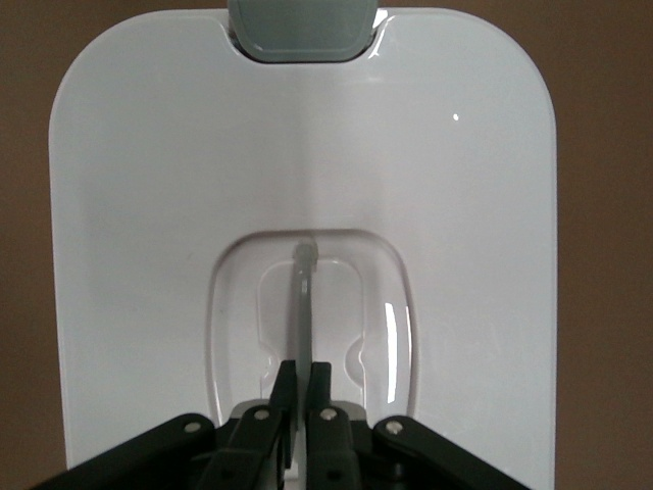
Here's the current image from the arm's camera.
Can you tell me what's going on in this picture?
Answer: A black gripper is closed around or right at a thin grey upright bar over a clear recessed panel in a glossy white, round-cornered lid-like object on a brown surface.
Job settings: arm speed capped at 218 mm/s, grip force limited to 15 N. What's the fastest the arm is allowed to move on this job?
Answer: 218 mm/s
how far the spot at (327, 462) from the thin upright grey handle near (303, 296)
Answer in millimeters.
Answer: 89 mm
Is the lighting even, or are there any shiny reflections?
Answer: The light is fairly dim and soft, with a few bright reflections on the glossy surfaces.
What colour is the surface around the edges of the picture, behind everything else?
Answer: Brown
